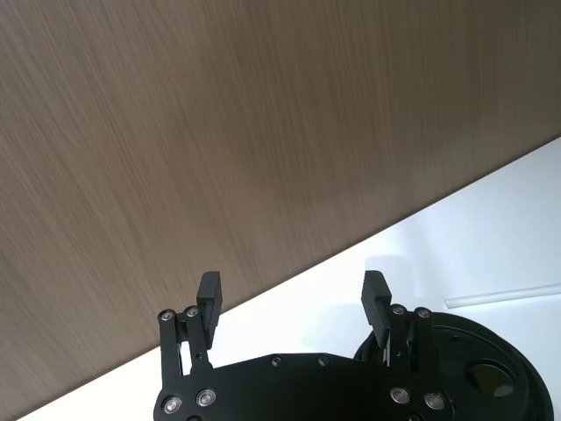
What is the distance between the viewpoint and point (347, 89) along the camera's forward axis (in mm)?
398

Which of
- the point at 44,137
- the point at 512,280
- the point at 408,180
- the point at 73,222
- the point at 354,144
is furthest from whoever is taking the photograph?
the point at 408,180

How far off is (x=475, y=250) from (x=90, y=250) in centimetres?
41.6

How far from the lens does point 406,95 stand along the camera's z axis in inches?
17.17

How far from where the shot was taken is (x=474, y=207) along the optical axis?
0.477 meters

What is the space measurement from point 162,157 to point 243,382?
260 millimetres

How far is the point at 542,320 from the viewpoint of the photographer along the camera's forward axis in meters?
0.292

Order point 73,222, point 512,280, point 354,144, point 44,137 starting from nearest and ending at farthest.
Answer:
point 44,137
point 73,222
point 512,280
point 354,144

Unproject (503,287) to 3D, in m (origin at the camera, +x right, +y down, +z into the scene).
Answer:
(0.221, 0.074, 0.338)

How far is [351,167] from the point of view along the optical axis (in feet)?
1.422

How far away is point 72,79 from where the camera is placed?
0.286 meters

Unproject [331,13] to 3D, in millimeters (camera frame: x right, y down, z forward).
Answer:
(55, -210, 362)

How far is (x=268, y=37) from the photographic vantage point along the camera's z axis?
0.342 m

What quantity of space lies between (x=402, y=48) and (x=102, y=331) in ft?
1.531

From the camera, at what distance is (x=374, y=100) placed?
16.47 inches

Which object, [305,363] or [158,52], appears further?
[158,52]

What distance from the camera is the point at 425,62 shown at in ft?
1.423

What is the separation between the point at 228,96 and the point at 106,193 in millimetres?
150

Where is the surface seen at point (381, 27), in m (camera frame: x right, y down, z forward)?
(0.117, -0.211, 0.392)

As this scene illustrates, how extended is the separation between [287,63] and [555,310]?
340 mm

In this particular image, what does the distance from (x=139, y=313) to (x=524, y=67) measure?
2.069ft

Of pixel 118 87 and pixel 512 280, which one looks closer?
pixel 118 87

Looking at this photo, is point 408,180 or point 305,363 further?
point 408,180
